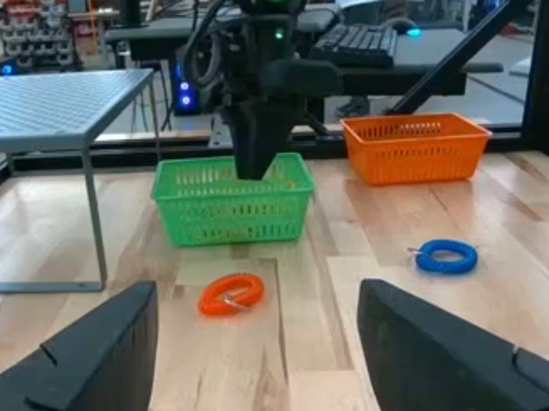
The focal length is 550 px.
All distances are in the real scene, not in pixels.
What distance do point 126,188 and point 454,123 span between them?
413mm

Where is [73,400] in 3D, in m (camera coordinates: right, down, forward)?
(-0.022, 0.022, 0.058)

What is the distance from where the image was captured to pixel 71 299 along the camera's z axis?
1.395ft

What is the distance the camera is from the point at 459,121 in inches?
27.36

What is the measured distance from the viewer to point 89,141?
39.9 centimetres

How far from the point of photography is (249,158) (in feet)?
1.634

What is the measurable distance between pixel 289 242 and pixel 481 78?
18.25 inches

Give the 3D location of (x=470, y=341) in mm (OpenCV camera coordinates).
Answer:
(28, 19, 81)

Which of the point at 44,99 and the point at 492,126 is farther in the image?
the point at 492,126

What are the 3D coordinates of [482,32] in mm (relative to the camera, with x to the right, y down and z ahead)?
(252, -212, 696)

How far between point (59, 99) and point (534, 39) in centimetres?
57.9

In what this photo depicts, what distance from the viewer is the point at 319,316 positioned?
403 mm

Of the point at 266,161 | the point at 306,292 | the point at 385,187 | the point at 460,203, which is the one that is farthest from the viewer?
the point at 385,187

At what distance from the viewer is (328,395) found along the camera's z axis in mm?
328

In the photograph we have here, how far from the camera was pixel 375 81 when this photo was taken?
103.9 cm

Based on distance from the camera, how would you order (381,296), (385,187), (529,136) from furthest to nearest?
(529,136)
(385,187)
(381,296)

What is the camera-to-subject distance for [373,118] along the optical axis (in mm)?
709

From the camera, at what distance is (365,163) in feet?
2.108

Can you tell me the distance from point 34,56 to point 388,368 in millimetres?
4383

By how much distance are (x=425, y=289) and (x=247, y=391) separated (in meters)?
0.178

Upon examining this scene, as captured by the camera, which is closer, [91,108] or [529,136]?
[91,108]

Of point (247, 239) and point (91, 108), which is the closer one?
point (91, 108)

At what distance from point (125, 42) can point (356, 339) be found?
92.0 centimetres
